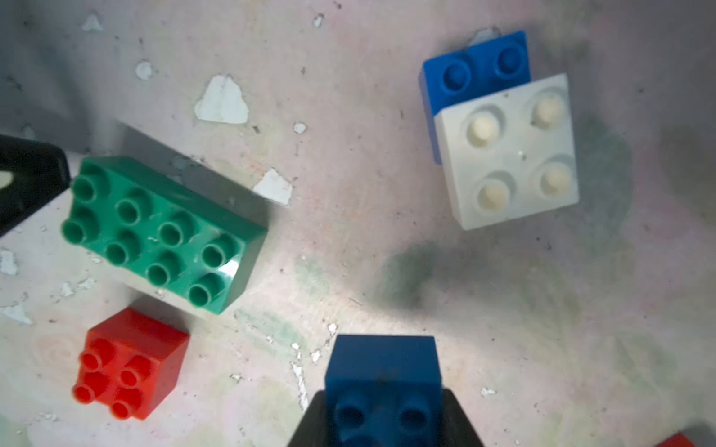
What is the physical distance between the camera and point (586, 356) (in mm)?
130

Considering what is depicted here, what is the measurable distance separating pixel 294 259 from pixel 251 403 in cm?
7.5

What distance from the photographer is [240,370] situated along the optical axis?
15.0 centimetres

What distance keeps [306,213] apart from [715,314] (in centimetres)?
17.8

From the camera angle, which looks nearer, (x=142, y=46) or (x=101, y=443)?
(x=142, y=46)

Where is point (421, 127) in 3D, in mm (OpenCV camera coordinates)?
(25, -35, 118)

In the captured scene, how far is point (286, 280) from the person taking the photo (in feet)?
0.45

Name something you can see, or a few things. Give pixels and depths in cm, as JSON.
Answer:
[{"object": "white brick", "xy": [509, 151], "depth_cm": 7.9}, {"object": "green brick", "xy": [164, 234], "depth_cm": 11.3}, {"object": "blue brick", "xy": [382, 364], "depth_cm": 8.6}]

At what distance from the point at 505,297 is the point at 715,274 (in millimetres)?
85

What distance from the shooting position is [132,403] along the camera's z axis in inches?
5.27

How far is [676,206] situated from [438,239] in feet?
0.31

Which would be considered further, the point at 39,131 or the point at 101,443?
the point at 101,443

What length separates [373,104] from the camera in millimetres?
118

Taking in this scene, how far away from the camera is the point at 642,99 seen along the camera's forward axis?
107mm

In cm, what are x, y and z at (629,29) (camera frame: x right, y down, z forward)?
(9.7, -6.4, 10.3)

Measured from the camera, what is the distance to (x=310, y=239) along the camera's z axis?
13.2 cm

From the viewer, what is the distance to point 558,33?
4.16 inches

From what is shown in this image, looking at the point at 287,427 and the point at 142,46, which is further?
the point at 287,427
